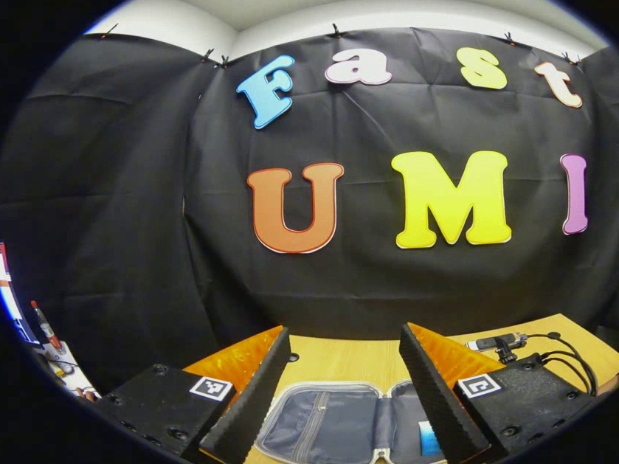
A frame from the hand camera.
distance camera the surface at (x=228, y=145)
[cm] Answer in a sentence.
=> Along the camera's viewing axis, the surface at (x=228, y=145) is 72.1 cm out.
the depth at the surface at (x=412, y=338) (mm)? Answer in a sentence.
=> Seen from the camera, the surface at (x=412, y=338) lies at a depth of 114 mm.
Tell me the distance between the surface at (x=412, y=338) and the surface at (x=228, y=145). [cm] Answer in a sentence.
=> From the surface at (x=412, y=338) to the surface at (x=228, y=145) it is 80.5 cm.
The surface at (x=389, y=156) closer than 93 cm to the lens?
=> Yep.
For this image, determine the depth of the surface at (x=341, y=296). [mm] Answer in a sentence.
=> The distance from the camera to the surface at (x=341, y=296) is 643 mm.
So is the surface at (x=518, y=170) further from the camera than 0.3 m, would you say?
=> Yep.
